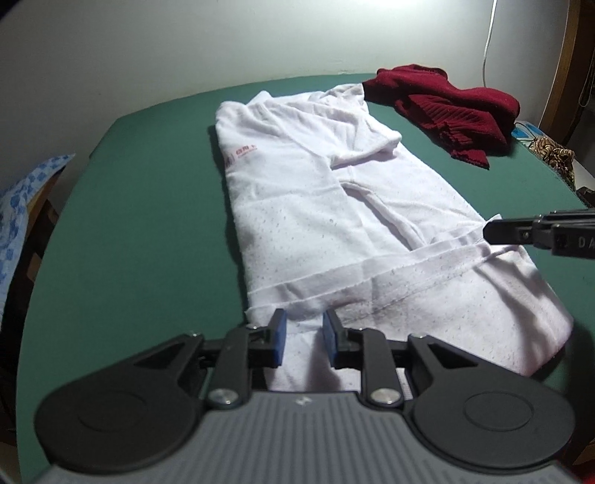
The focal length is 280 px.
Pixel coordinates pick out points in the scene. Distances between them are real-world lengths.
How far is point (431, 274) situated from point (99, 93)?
0.715 metres

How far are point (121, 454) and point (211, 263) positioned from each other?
193 mm

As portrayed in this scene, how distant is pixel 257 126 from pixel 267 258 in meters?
0.220

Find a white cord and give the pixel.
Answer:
(488,40)

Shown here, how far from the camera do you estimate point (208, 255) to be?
22.5 centimetres

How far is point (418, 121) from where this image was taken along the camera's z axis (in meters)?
0.395

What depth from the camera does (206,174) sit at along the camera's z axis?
0.305m

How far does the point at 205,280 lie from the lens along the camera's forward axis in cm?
20.9

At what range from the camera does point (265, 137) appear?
0.321m

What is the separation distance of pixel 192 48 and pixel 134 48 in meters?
0.134

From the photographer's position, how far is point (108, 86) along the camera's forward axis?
1.390 ft

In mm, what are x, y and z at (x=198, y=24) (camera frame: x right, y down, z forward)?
(-229, -476, 410)

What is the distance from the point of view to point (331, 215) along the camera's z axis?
22.9cm

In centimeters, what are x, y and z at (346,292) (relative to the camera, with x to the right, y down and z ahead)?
(2.6, 2.8, 17.8)

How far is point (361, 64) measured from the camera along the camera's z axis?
598 mm

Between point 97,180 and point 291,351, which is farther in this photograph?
point 97,180

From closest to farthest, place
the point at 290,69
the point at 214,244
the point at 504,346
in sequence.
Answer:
the point at 504,346, the point at 214,244, the point at 290,69

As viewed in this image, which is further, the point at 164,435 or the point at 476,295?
the point at 476,295

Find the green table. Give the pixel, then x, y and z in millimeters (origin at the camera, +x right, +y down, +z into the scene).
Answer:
(149, 194), at (-184, -65, 284)
